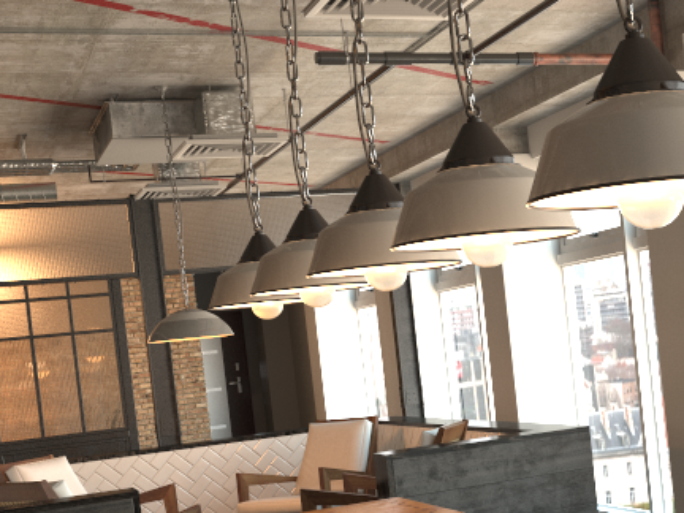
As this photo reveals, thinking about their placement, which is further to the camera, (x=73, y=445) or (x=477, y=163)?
(x=73, y=445)

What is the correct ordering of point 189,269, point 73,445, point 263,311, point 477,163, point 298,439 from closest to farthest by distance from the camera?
point 477,163
point 263,311
point 298,439
point 189,269
point 73,445

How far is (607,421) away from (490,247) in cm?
691

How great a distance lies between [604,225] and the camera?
899 cm

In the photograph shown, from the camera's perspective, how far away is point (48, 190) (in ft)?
37.6

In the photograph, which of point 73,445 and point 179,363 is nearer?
point 73,445

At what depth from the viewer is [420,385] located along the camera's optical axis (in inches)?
445

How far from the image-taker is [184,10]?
6859 mm

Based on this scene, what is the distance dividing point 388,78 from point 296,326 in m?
8.72

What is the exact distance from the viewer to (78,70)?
8.06 meters

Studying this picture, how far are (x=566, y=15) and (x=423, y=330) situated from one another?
209 inches

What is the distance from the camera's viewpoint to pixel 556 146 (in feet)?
5.98

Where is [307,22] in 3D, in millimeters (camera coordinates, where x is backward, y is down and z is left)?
(-7226, -1207, 148)

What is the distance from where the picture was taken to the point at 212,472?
1010 cm

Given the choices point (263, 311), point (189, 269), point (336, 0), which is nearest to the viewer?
point (263, 311)

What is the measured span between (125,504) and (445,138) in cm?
488

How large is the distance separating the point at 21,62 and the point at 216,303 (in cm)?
384

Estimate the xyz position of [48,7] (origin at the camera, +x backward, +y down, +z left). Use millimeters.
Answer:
(-6693, -1130, 1293)

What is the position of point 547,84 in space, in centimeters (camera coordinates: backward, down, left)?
(-863, -112, -132)

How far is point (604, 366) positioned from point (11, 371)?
507 centimetres

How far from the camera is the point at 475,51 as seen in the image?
6.53 m

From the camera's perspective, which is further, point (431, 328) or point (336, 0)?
point (431, 328)

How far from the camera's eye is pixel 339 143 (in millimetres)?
11337
